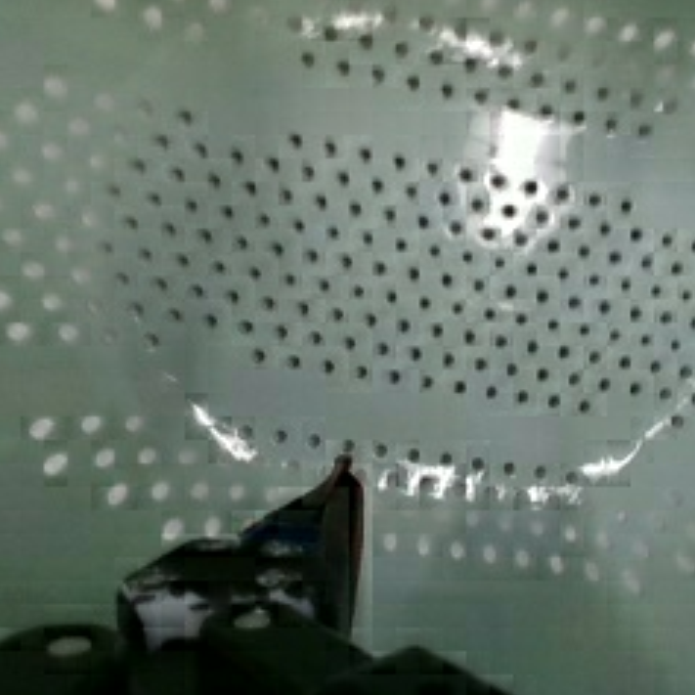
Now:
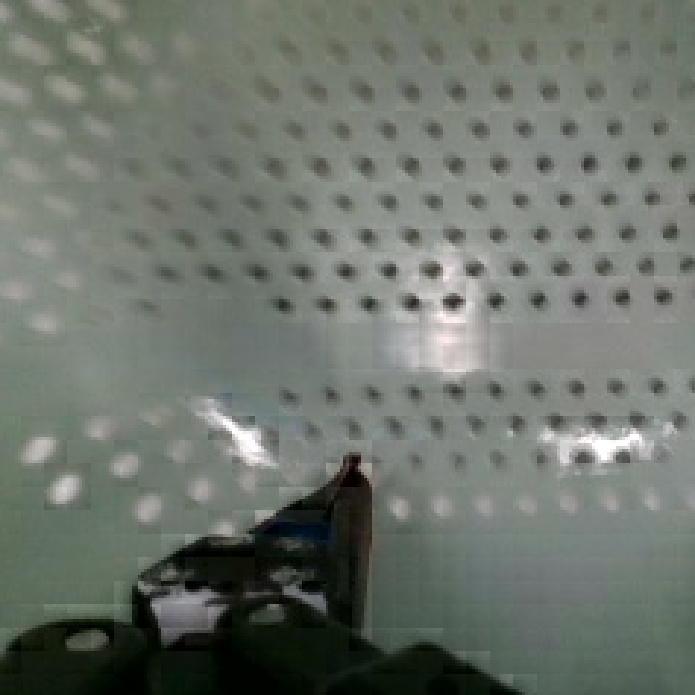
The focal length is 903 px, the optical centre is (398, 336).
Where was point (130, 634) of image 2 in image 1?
on the gripper
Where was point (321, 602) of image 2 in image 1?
on the gripper
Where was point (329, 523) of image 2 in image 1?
on the gripper
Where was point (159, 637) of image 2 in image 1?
on the gripper
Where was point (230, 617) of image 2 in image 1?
on the gripper
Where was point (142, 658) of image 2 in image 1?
on the gripper
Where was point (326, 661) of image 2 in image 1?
on the gripper
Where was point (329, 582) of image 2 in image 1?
on the gripper
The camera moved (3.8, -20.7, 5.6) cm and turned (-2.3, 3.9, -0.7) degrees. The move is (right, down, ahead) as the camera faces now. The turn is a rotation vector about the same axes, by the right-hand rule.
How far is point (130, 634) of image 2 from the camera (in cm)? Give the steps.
In image 1: it moves with the camera, so can't triangulate
Depth by eye ≈ 9.9 cm
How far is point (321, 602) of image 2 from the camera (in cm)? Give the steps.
In image 1: it moves with the camera, so can't triangulate
Depth by eye ≈ 11.0 cm
